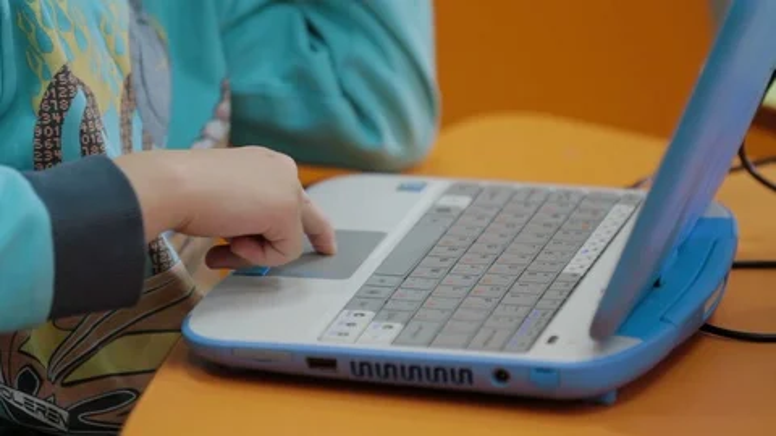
Based on this photo, what's the distance between the keyboard key at pixel column 411, row 249 and the laptop touchpad at pixel column 332, row 264? Answer in cm. Return JSON.
=> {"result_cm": 4.2}
The keyboard key at pixel column 411, row 249 is how far from the camera? Answer in cm. Return JSON.
=> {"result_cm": 95.4}
